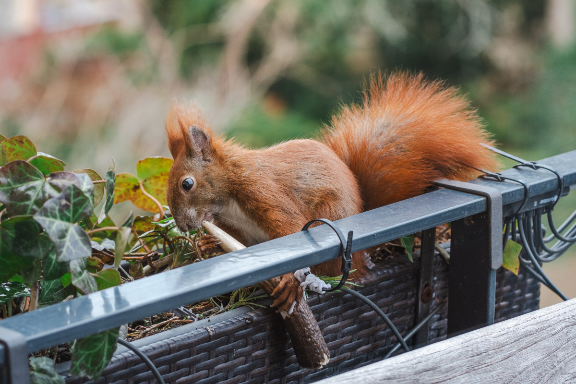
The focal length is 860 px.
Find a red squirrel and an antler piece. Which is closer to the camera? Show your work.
Red squirrel: at (325, 166), depth ≈ 58.9 cm
Antler piece: at (293, 322), depth ≈ 49.0 cm
Comparison: 49.0 < 58.9
Answer: antler piece
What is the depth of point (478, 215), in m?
0.54
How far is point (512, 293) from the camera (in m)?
0.61
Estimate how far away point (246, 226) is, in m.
0.60
